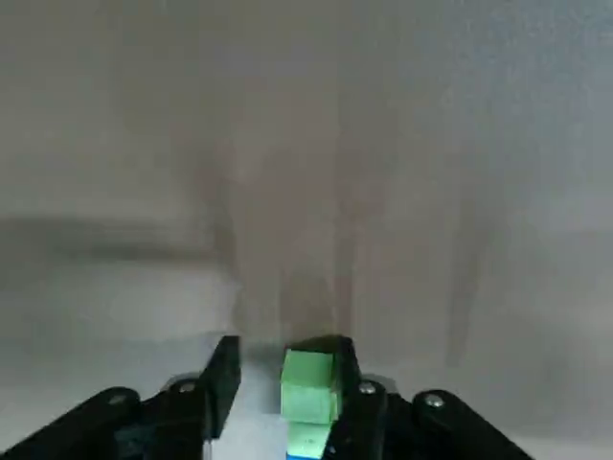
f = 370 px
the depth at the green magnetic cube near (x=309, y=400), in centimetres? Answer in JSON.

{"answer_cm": 13.9}

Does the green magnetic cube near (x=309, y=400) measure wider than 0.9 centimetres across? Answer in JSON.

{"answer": true}

